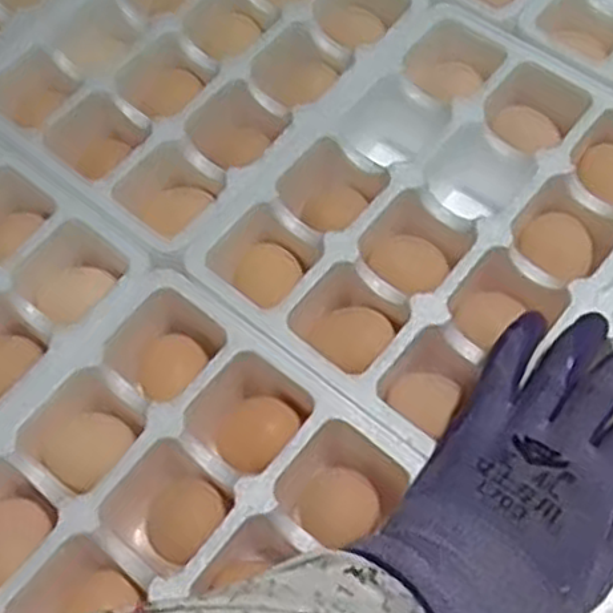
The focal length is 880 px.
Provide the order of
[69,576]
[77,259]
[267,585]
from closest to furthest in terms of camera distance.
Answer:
[267,585] < [69,576] < [77,259]

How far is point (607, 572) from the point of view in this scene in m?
0.36

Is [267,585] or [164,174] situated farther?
[164,174]

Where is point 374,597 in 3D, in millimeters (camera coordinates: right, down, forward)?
(25, 107, 331)

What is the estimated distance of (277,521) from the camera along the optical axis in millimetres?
412

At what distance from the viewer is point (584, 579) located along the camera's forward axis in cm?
35.5

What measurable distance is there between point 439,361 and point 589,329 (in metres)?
0.09

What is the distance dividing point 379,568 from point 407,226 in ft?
0.75

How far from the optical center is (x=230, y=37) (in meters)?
0.57

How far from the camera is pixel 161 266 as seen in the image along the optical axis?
0.47m

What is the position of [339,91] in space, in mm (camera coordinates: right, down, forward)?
(20, -129, 519)

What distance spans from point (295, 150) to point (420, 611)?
0.870ft

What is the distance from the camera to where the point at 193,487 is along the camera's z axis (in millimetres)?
458

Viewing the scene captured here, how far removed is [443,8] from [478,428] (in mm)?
280

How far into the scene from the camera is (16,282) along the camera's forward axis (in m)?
0.48

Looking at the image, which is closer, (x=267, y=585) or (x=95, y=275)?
(x=267, y=585)

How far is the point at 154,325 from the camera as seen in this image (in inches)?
18.49

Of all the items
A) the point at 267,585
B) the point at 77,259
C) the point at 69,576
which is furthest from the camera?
the point at 77,259

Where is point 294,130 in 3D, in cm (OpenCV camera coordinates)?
(-0.7, -10.2, 50.5)

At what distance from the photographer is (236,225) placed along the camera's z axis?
477mm

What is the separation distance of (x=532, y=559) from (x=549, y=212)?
22.0 centimetres

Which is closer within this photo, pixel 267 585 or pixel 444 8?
pixel 267 585

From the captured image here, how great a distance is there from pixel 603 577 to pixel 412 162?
0.24m
